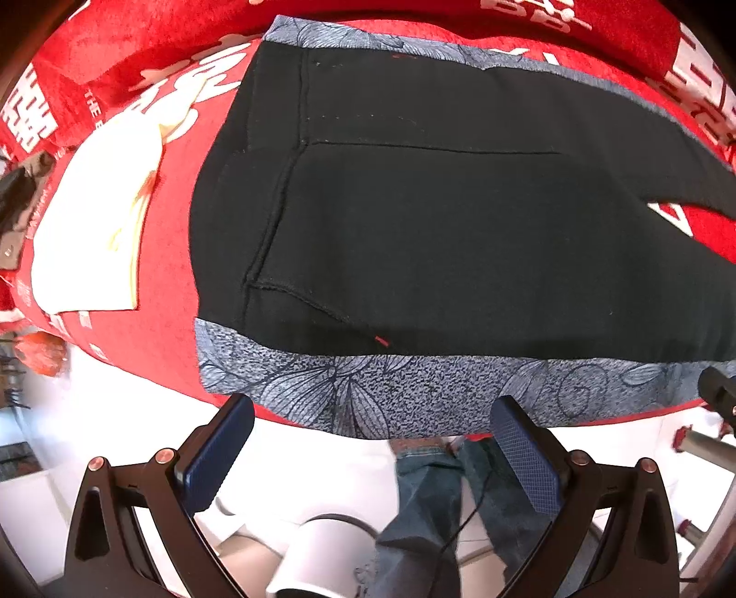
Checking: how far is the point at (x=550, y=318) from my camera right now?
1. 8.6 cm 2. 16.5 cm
2

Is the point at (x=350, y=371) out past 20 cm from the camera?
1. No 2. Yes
1

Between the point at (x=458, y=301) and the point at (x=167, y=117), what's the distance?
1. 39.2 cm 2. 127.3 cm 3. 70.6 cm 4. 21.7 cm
1

